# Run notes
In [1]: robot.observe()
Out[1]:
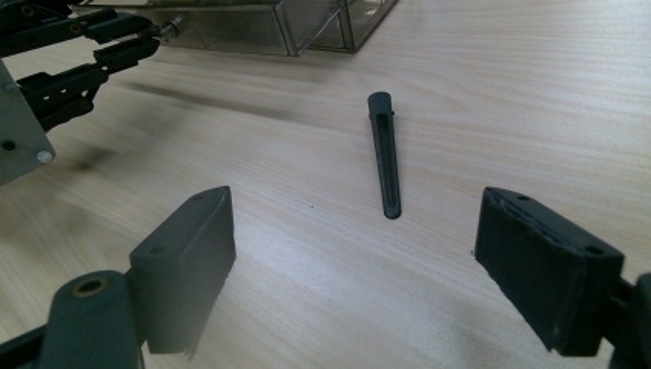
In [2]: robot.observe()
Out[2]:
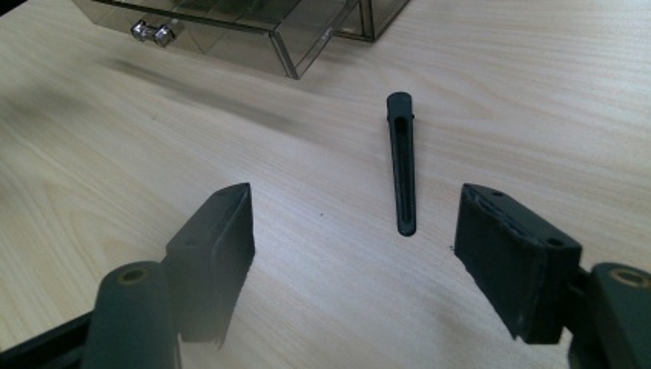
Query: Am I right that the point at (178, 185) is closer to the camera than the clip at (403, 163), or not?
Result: no
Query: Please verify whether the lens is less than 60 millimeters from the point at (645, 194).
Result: no
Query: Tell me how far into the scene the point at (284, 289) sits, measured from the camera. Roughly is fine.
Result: 148 millimeters
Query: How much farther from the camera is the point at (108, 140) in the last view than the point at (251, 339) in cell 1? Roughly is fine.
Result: 98 millimeters
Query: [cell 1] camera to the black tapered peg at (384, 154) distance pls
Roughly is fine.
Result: 176 millimeters
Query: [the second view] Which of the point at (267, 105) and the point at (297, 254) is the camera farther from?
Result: the point at (267, 105)
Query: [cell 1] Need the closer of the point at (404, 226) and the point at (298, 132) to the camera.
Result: the point at (404, 226)
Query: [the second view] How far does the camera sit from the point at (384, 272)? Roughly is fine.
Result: 143 millimeters
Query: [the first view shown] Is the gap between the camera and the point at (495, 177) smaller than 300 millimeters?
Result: yes
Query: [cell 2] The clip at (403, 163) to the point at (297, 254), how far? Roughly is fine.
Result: 68 millimeters
